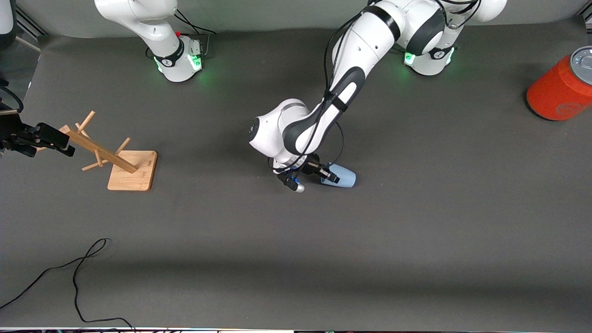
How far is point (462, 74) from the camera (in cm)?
122.1
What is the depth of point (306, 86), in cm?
122.0
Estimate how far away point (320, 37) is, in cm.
130.7
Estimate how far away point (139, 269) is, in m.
1.002
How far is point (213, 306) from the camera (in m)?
0.959
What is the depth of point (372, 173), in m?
1.091
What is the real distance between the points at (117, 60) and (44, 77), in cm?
32.1
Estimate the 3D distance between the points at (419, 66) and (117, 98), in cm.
124.4
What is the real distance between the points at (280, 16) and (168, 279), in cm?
110.8
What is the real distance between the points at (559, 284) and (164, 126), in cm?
146.1
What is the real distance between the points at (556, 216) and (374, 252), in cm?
62.1
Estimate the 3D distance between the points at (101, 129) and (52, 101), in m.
0.286
